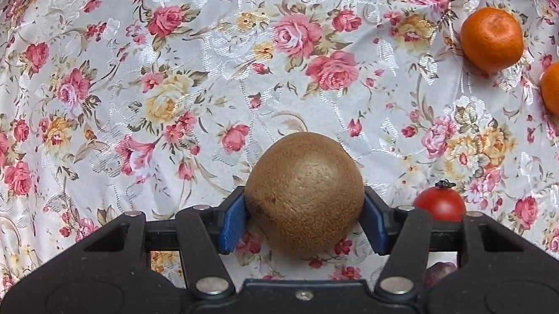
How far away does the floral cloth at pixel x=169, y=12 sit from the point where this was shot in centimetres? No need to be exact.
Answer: 17
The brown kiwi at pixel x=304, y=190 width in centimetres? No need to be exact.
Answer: 5
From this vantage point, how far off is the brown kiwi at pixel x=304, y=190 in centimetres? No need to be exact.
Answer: 12
